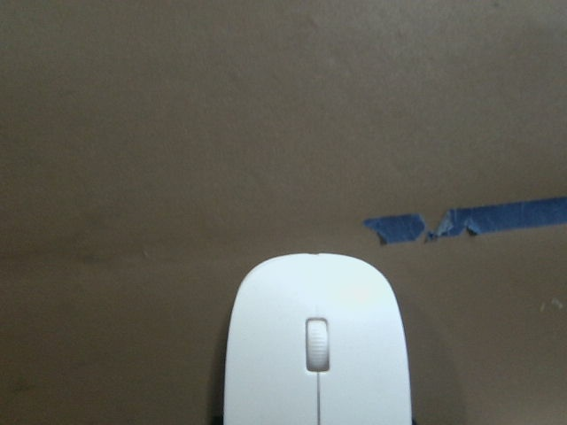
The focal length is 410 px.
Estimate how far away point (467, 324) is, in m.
0.15
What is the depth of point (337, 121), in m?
0.15
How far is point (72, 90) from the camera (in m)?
0.15
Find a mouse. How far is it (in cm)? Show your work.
Pixel: (317, 351)
Edges: (228, 339), (404, 339)
Span in pixels = 404 - 228 = 176 px
Physical span ≈ 5.6 cm
Depth = focal length × physical span / span in pixels = 410 × 5.6 / 176 = 13.0 cm
